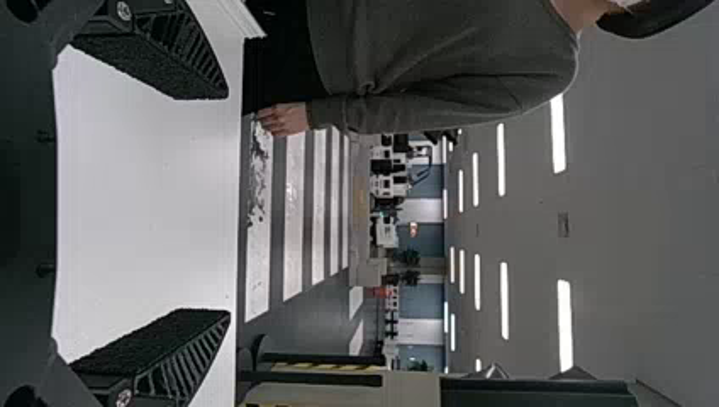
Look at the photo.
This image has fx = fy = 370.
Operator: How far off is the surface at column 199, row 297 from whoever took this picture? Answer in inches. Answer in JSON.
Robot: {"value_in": 20.0}
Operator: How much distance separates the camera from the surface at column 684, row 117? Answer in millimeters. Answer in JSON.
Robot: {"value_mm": 2219}
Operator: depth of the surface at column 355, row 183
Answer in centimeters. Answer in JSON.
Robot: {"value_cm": 724.4}
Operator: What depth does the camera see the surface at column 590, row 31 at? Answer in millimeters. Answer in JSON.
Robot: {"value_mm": 3335}
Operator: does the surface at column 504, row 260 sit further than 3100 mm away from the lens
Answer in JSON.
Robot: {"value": true}
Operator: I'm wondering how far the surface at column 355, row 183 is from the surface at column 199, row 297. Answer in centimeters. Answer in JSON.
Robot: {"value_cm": 675.5}
